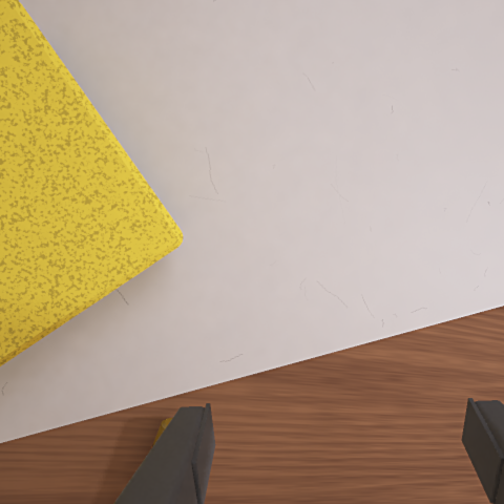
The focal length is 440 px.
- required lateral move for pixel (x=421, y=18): Right
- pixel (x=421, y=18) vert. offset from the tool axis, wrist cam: Up by 104 mm
